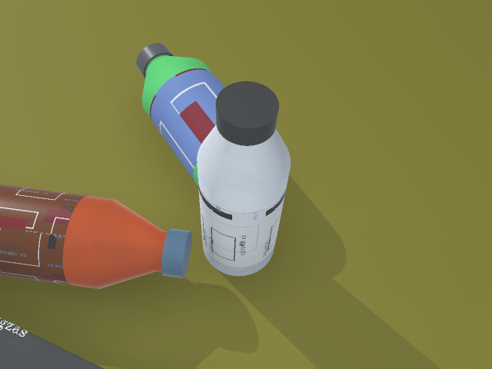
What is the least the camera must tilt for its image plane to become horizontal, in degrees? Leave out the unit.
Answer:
34
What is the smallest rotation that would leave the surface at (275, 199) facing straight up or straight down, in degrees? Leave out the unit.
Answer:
90
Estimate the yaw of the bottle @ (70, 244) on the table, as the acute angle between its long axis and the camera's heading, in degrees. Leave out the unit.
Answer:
86
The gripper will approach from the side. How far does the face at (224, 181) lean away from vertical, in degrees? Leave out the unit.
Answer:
24
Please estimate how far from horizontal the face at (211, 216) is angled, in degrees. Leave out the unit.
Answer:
90
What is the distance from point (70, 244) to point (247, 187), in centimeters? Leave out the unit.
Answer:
11
